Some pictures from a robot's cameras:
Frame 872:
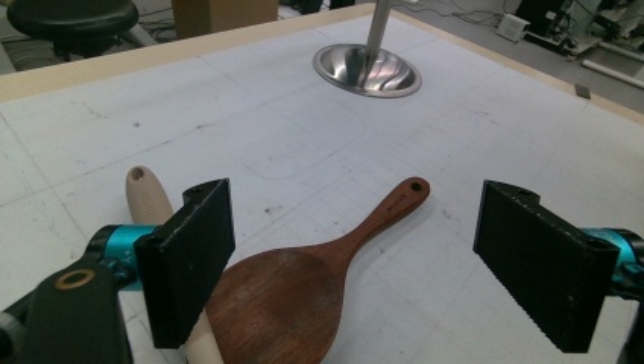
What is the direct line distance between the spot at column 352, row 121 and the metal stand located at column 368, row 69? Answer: about 11.7 cm
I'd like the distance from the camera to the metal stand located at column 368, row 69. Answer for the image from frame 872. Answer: about 42.8 cm
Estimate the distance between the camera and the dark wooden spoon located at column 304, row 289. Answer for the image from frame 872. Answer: about 19.4 cm
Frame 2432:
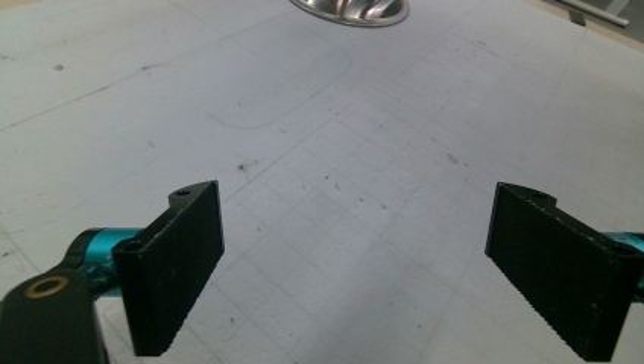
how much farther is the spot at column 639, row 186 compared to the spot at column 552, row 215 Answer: about 17.3 cm
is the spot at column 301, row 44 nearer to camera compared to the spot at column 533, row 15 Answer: yep
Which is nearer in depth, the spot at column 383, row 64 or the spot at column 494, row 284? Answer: the spot at column 494, row 284
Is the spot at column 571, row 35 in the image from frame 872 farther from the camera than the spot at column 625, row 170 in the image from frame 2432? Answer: yep
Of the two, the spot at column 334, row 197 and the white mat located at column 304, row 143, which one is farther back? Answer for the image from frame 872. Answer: the white mat located at column 304, row 143
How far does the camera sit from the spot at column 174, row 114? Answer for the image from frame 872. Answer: about 31.5 cm
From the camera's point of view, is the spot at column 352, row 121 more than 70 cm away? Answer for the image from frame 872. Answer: nope
